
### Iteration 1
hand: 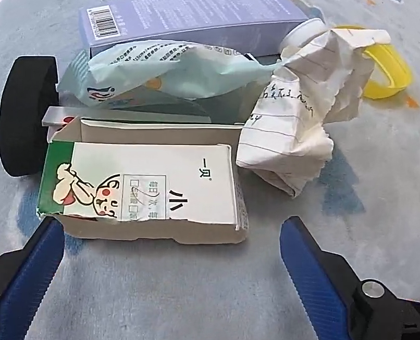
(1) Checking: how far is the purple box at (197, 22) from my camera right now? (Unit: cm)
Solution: 17.5 cm.

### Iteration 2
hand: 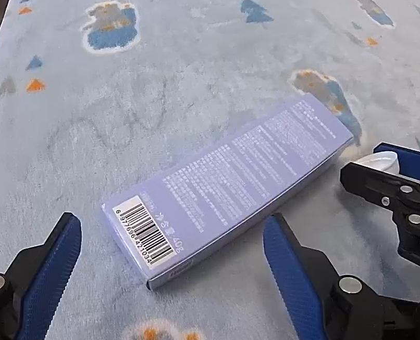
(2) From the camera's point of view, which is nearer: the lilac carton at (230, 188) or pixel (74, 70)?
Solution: The lilac carton at (230, 188).
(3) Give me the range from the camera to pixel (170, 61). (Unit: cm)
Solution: 24.7 cm.
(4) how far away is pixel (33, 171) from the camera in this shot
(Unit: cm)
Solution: 18.1 cm.
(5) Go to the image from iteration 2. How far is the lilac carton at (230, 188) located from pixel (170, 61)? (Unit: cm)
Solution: 13.7 cm.
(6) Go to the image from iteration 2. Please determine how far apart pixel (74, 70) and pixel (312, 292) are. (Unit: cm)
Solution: 23.1 cm.
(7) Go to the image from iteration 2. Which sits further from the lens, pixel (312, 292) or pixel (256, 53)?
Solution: Pixel (256, 53).
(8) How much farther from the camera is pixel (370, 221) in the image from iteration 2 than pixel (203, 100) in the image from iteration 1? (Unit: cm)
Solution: 5.2 cm.
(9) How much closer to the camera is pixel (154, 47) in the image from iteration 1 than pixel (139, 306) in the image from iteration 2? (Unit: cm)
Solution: 2.1 cm.
